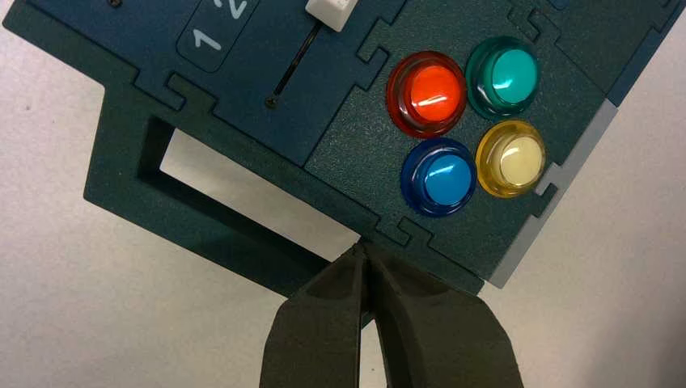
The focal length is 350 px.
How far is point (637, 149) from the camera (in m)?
0.279
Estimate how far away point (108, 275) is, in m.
0.209
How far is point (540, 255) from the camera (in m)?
0.277
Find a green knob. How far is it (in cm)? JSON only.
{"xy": [503, 64], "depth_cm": 13.2}
